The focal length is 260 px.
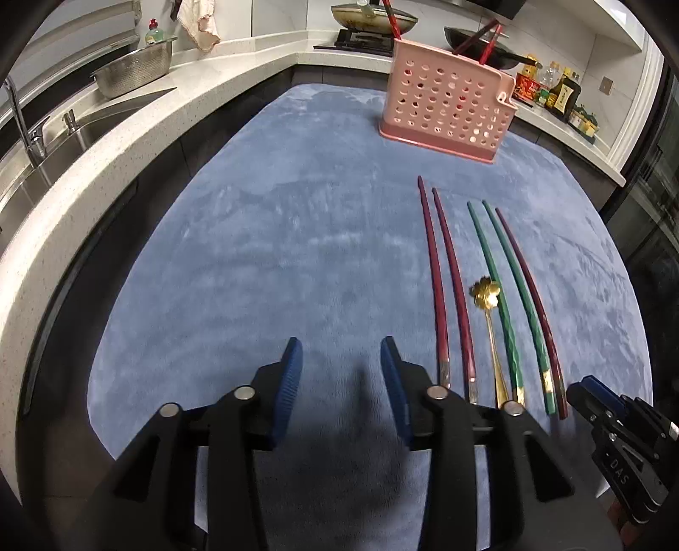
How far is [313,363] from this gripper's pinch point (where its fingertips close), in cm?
3.8

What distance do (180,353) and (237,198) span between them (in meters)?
0.153

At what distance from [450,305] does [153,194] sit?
1.157 ft

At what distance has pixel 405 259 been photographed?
207mm

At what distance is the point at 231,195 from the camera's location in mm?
235

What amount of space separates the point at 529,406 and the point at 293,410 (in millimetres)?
176

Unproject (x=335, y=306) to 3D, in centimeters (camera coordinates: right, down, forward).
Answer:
(-0.3, 2.2, 18.0)

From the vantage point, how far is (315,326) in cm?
17.1

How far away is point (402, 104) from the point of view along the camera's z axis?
0.277 meters

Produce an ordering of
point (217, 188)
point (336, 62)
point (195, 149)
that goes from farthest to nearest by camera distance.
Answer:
point (336, 62), point (195, 149), point (217, 188)

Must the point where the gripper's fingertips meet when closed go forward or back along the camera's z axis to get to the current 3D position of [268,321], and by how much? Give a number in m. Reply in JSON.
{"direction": "forward", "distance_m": 0.039}

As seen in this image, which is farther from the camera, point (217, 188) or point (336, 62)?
point (336, 62)

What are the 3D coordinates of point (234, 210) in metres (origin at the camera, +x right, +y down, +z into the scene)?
(-0.098, -0.060, 0.223)

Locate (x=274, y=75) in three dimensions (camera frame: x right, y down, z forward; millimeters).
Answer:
(-156, -475, 471)

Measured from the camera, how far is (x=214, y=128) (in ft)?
1.142

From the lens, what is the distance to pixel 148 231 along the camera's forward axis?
26.2 centimetres

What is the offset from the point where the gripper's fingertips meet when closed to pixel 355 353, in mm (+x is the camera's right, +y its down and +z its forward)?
(10, 16, 32)

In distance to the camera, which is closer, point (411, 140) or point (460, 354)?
point (460, 354)

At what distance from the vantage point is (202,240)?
0.202 m

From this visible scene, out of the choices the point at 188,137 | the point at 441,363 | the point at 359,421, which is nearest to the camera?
the point at 359,421

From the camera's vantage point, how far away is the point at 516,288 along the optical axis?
202mm

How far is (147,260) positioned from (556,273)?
1.361 feet

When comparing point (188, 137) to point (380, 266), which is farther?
point (188, 137)

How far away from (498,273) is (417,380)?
175 mm

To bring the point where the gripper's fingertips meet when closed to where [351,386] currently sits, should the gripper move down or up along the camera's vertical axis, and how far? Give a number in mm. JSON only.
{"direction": "down", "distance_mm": 34}

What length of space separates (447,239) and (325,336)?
0.462ft

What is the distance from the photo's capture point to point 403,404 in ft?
0.247
